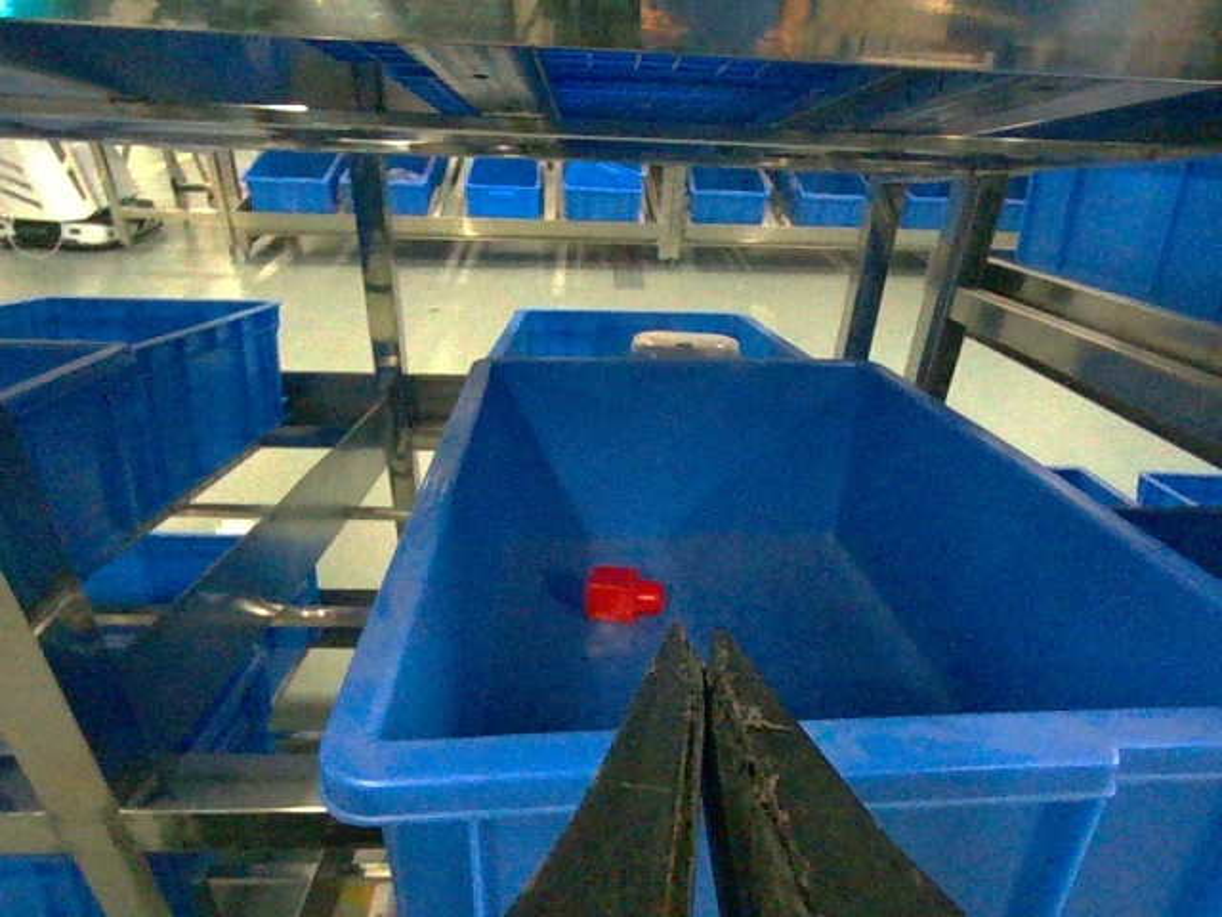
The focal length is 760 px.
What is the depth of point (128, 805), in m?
0.42
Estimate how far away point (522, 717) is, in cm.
49.2
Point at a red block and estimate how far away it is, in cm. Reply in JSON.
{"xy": [625, 593], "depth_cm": 57.9}
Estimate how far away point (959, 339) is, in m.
1.04
